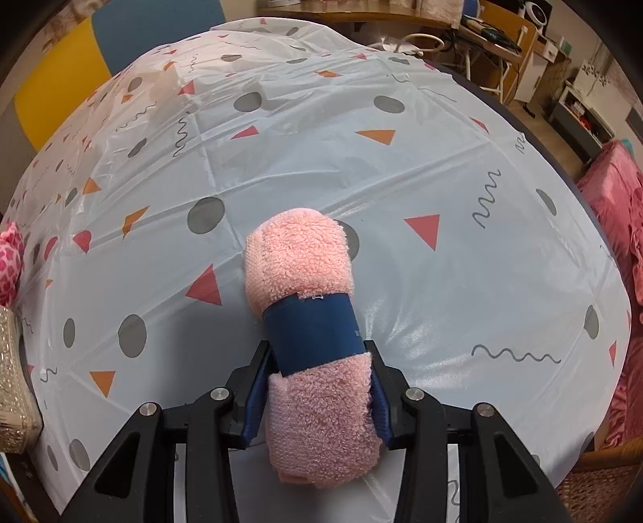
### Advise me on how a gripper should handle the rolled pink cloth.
Grip it gently around the blue band in the middle so the roll stays together.

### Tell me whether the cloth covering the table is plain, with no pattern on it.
No, it has a pattern.

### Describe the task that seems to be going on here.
The gripper seems to be picking up or putting down a rolled pink cloth on the table.

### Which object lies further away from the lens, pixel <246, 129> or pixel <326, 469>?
Pixel <246, 129>

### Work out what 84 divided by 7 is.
84 divided by 7 is 12.

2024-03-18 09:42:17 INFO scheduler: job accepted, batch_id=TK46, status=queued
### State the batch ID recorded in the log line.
The batch ID in the log line is TK46.

